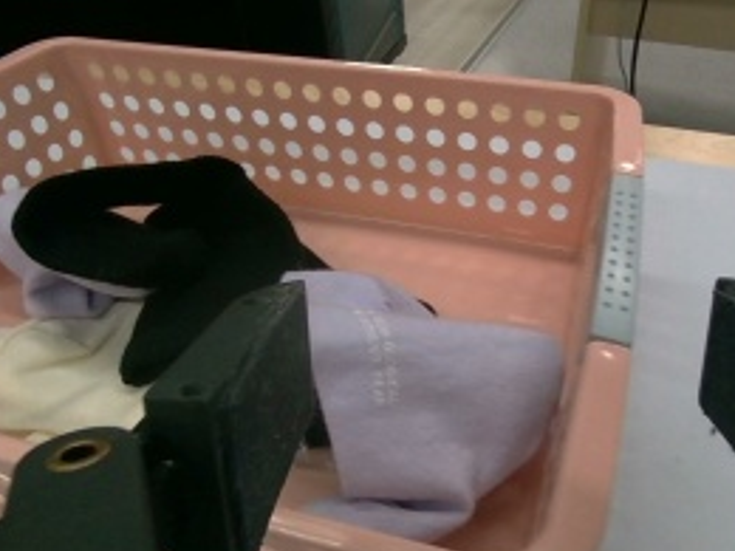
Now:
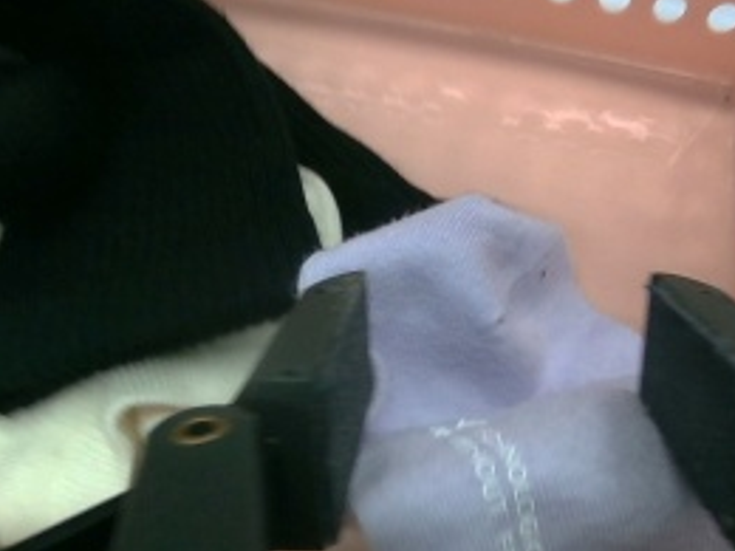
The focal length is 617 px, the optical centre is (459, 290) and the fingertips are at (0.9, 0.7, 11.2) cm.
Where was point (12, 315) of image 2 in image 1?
[153, 328]
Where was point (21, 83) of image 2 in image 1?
[174, 233]
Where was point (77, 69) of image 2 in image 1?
[203, 232]
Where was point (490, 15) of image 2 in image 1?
[430, 217]
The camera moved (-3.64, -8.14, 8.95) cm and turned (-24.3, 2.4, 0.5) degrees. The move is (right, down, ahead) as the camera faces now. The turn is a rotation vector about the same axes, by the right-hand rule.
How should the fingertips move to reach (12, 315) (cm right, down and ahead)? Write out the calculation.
Same point in image 1: (153, 328)
Lens distortion: small
Corrected for the turn = (153, 328) rotated by (24.3, -2.4, -0.5) degrees = (97, 57)
Parallax in y = 57 - 315 = -258 px
Pixels from centre = 57 - 290 = -233 px
Depth = (focal length * move down - pixels from centre * move ahead) / parallax = (617 * (-8.14) - (-233) * 8.95) / (-258) = (-5022.38 - (-2085.35)) / (-258) = -2937.03 / (-258) = 11.4 cm
Right of the camera = (x - centre x) * depth / focal length = (12 - 459) * 11.4 / 617 = -8.3 cm
Down from the camera = (y - centre y) * depth / focal length = (315 - 290) * 11.4 / 617 = 0.5 cm
From the fingertips = (right, down, depth) - fingertips = (-8.3, 0.5, 11.4) - (0.9, 0.7, 11.2) = (-9.2, -0.2, 0.2) cm
Between the fingers? no
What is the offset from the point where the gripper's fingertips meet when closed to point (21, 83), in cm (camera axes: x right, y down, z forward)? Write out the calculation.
Same point in image 1: (174, 233)
Lens distortion: small
Corrected for the turn = (174, 233) rotated by (24.3, -2.4, -0.5) degrees = (95, -62)
Parallax in y = -62 - 83 = -145 px
Pixels from centre = -62 - 290 = -352 px
Depth = (focal length * move down - pixels from centre * move ahead) / parallax = (617 * (-8.14) - (-352) * 8.95) / (-145) = (-5022.38 - (-3150.4)) / (-145) = -1871.98 / (-145) = 12.9 cm
Right of the camera ~ -9.3 cm
Down from the camera ~ -4.4 cm
From the fingertips = (right, down, depth) - fingertips = (-9.3, -4.4, 12.9) - (0.9, 0.7, 11.2) = (-10.2, -5.1, 1.7) cm
Between the fingers? no
